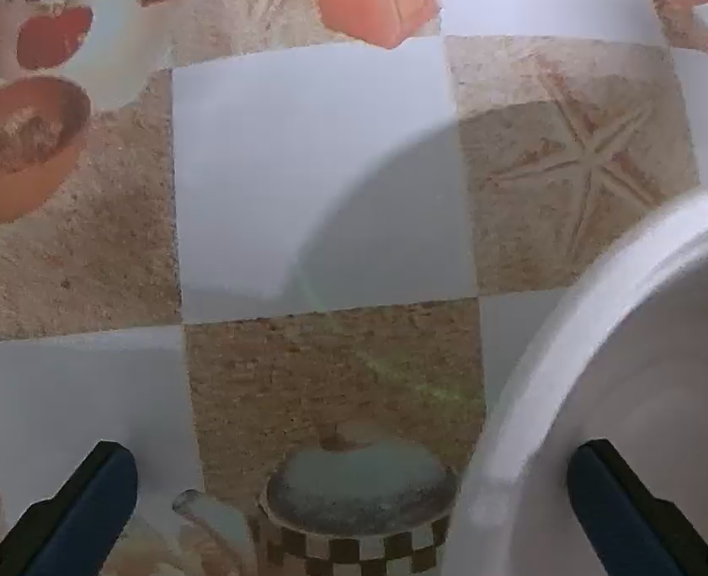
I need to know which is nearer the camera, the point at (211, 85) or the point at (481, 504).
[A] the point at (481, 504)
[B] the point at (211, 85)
A
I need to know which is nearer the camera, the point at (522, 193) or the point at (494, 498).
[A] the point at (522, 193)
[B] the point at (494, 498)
B
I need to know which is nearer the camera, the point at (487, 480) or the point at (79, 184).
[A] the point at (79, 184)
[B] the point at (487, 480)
B
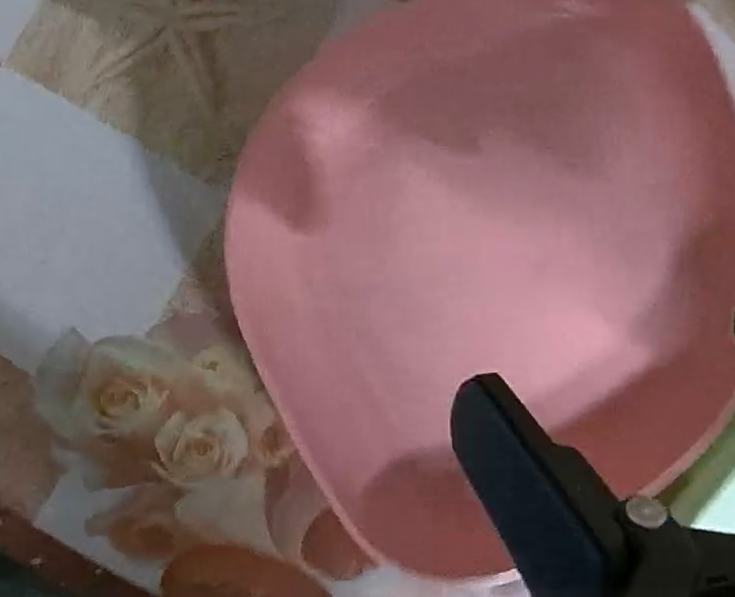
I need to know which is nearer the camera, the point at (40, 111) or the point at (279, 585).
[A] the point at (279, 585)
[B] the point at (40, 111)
B
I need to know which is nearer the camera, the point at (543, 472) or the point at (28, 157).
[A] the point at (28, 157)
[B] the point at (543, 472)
B
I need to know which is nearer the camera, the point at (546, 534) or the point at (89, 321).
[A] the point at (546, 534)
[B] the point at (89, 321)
A
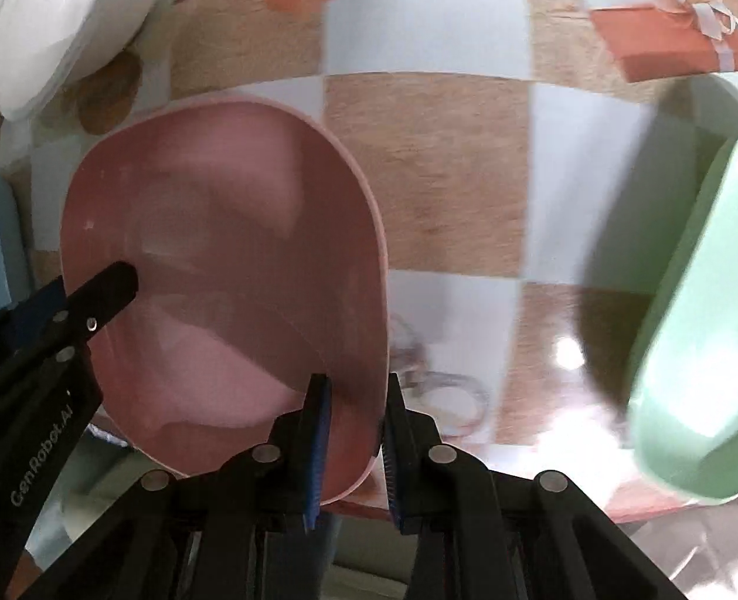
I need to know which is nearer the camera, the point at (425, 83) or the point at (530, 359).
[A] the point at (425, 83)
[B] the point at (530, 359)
A
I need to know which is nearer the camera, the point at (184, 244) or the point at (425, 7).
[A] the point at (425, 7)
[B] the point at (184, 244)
A
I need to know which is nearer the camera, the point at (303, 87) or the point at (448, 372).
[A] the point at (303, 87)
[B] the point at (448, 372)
A
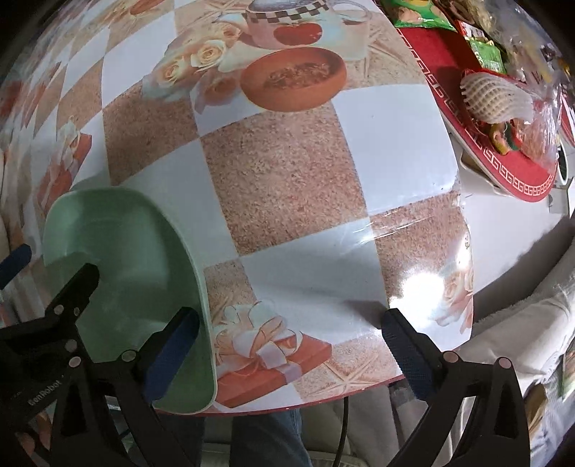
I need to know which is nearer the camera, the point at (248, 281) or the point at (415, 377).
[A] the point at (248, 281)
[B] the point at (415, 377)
B
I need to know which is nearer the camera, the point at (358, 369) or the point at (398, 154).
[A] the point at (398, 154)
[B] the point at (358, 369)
A
